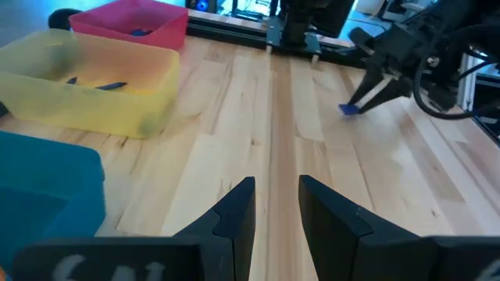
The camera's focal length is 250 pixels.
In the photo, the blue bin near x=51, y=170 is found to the left of the gripper.
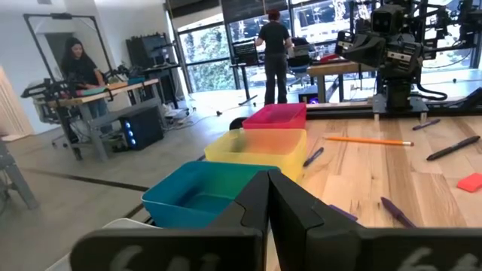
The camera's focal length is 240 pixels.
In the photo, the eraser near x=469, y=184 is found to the right of the gripper.
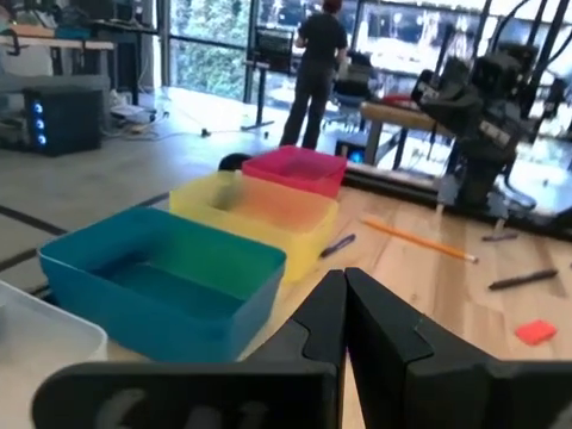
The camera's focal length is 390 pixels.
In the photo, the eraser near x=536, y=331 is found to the right of the gripper.
